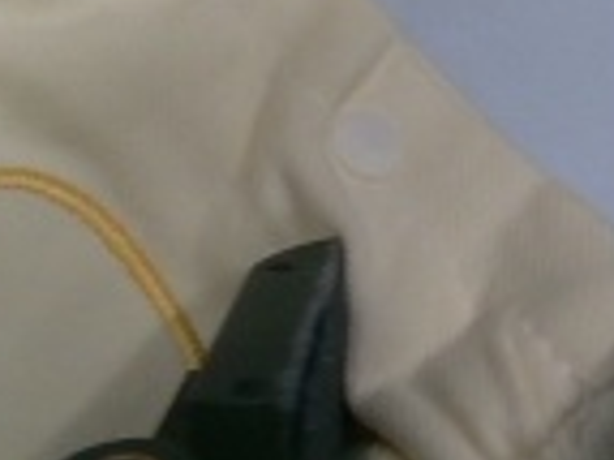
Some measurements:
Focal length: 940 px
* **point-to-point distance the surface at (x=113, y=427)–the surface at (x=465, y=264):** 4 cm
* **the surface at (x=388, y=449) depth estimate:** 9 cm
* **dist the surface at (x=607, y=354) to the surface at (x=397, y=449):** 2 cm
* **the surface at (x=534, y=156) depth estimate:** 13 cm
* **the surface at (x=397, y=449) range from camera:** 9 cm
